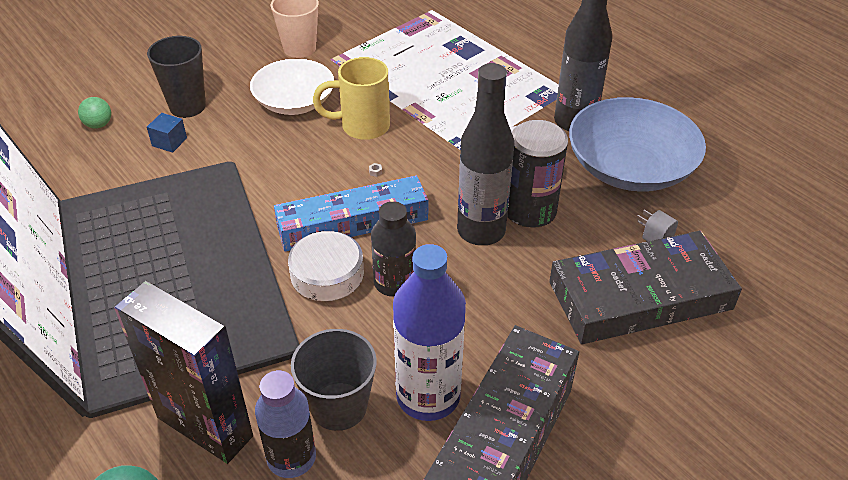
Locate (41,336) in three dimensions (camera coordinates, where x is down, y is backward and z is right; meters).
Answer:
(0.093, -0.840, -0.367)

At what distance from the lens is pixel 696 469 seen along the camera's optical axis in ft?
2.781

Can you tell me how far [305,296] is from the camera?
992mm

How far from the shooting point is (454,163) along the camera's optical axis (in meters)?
1.161

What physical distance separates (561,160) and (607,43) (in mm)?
204

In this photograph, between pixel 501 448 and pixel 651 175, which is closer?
pixel 501 448

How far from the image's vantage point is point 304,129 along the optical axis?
121.0 centimetres

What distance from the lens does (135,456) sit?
0.855 m

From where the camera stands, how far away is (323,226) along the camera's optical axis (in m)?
1.037

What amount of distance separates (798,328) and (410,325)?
0.466m

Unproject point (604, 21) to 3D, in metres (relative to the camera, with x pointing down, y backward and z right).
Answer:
(-0.274, -1.098, 0.227)

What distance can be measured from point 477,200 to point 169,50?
0.509 m

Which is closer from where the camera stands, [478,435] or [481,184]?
[478,435]

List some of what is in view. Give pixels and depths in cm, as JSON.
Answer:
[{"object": "bottle", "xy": [285, 426], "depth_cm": 77.9}, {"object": "mug", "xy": [360, 101], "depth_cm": 114.9}]

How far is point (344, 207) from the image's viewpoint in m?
1.049

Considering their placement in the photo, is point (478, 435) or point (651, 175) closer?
point (478, 435)

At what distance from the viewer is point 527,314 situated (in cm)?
98.2

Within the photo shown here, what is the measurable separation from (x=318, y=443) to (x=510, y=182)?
36.8cm
